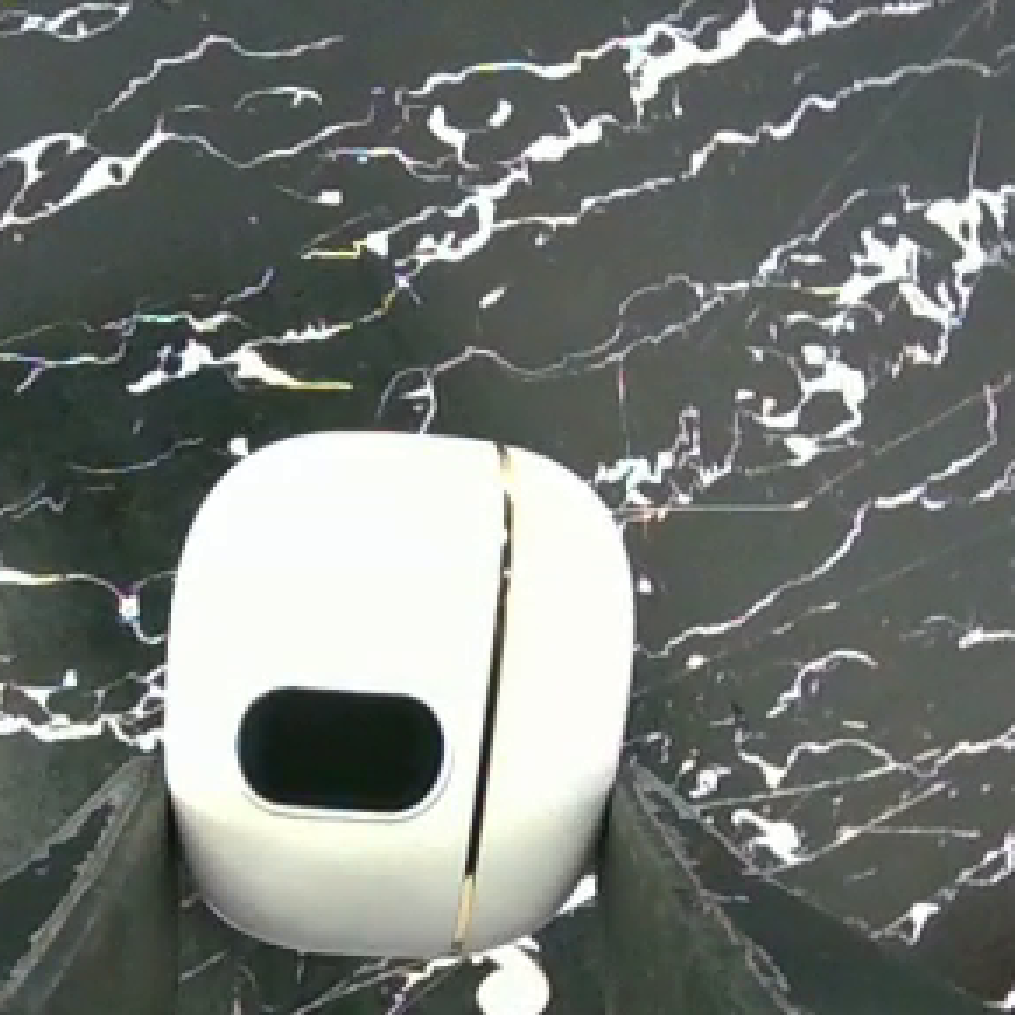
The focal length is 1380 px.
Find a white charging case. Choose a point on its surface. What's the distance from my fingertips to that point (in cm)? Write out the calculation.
Where the fingertips would meet: pixel (393, 789), depth ≈ 14.9 cm
White charging case: pixel (400, 610), depth ≈ 12.3 cm
Forward = object depth - fingertip depth = 12.3 - 14.9 = -2.6 cm
Right of the fingertips ≈ 0.1 cm
Down from the fingertips ≈ -1.9 cm
Total distance = √(forward² + right² + down²) = √((-2.6)² + 0.1² + (-1.9)²) = 3.2 cm
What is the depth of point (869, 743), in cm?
40.6
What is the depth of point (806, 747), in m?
0.402
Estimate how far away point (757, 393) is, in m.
0.435
